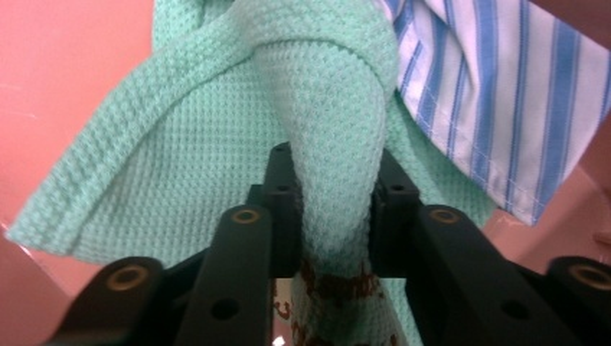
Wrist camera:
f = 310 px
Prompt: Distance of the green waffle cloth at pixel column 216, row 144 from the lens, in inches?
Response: 4.3in, roughly.

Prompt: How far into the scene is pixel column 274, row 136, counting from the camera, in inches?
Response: It's roughly 4.4in from the lens.

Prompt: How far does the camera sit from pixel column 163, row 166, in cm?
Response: Around 10.6cm.

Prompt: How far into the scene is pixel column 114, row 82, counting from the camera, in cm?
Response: Pixel column 114, row 82 sits about 11.1cm away.

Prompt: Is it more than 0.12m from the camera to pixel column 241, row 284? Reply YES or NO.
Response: NO

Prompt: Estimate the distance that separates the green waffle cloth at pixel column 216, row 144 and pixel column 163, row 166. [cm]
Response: It's about 1.9cm.

